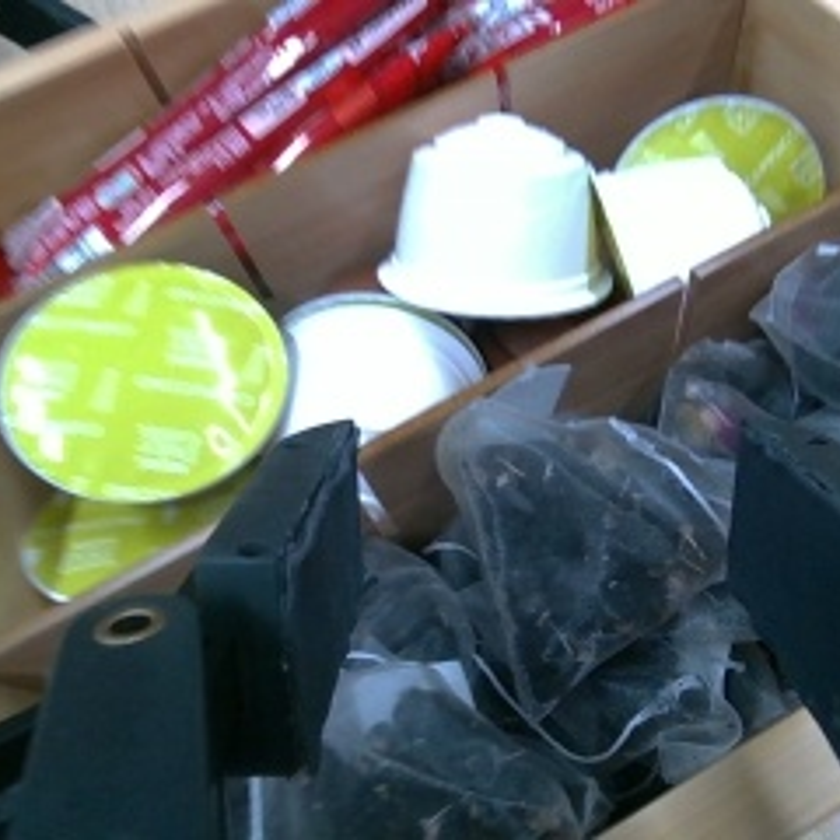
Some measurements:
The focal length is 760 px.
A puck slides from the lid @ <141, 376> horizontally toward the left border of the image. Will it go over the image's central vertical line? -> no
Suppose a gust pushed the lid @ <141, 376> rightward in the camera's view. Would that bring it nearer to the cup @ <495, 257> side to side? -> yes
